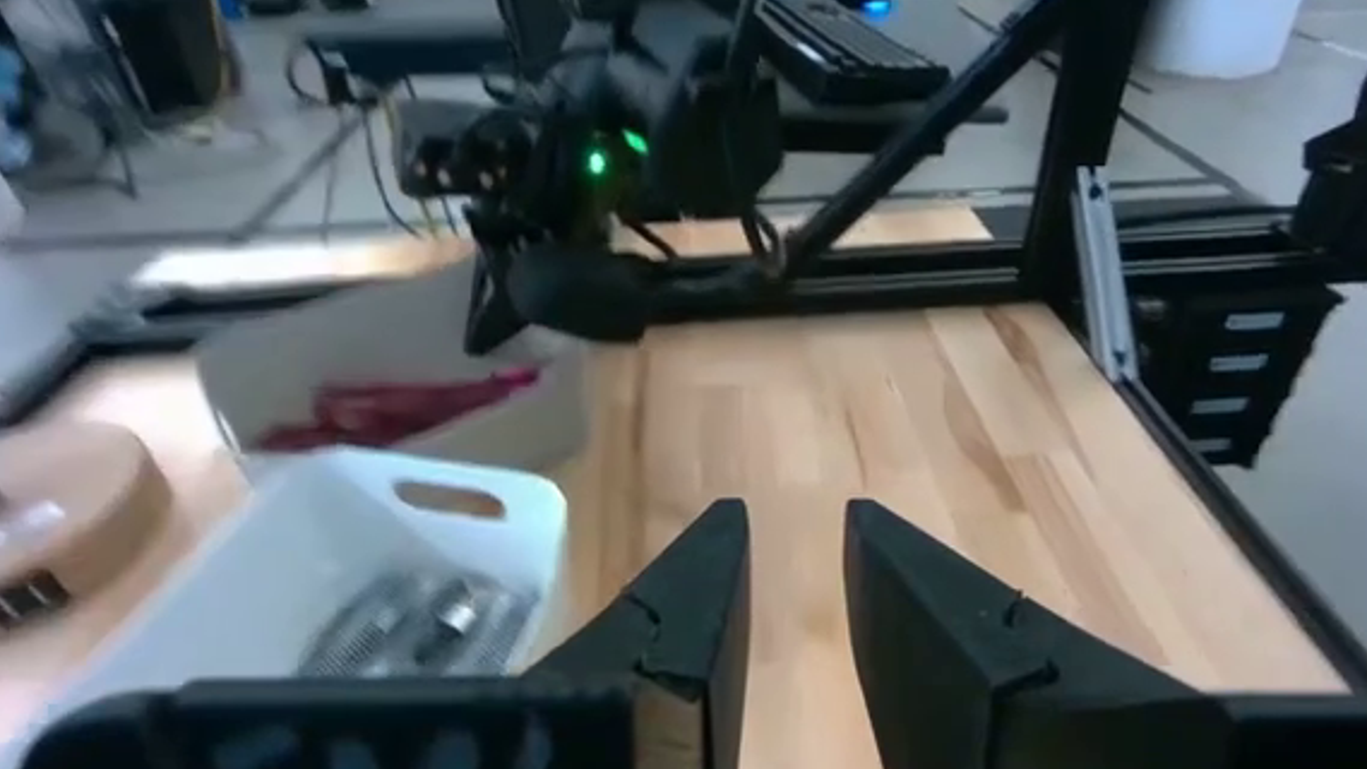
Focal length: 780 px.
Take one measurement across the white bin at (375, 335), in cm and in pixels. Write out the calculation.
True span ≈ 21.3 cm
Edge pixels: (200, 375), (584, 362)
Apparent span = √((584 − 200)² + (375 − 362)²) = 384 px
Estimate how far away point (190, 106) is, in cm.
363.4
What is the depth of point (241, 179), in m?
3.173
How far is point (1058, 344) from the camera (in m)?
0.554
